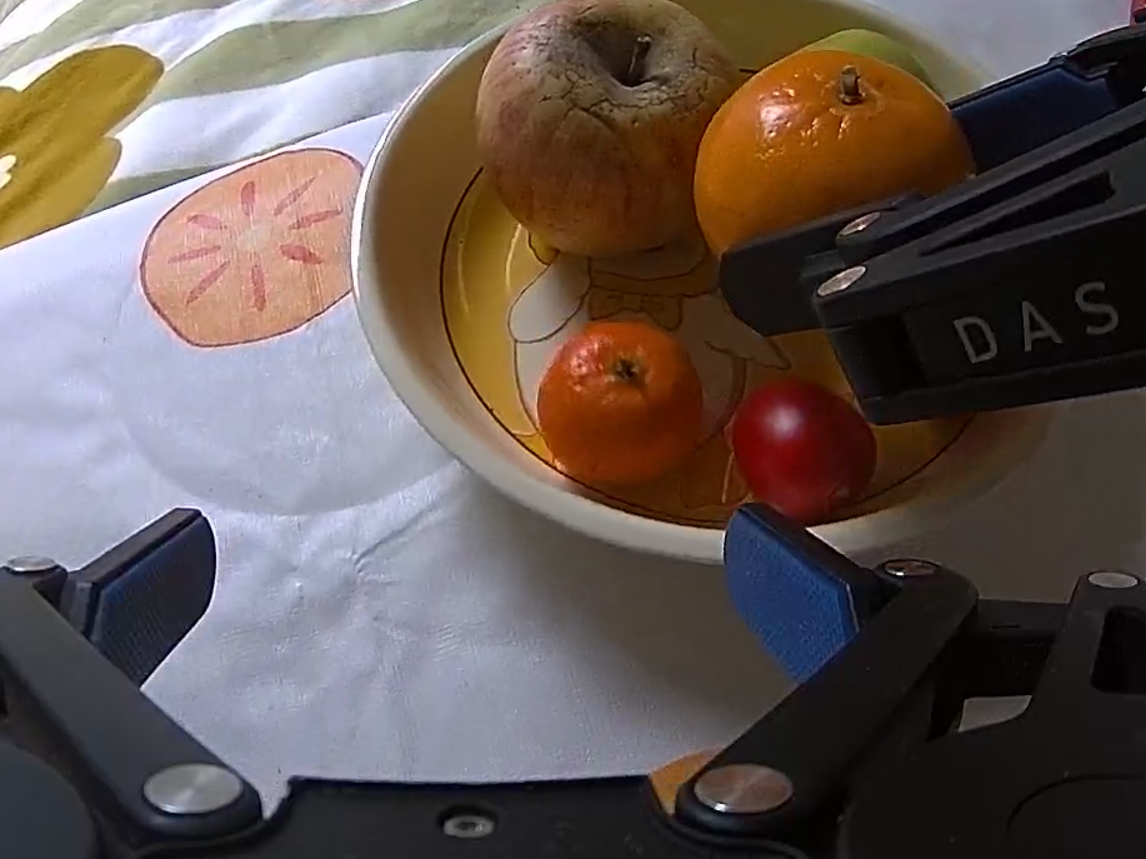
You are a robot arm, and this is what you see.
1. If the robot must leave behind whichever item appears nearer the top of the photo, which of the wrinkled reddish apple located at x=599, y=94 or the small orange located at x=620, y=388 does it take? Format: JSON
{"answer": "the small orange"}
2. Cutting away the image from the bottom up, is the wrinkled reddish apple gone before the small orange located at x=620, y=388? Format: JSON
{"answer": "no"}
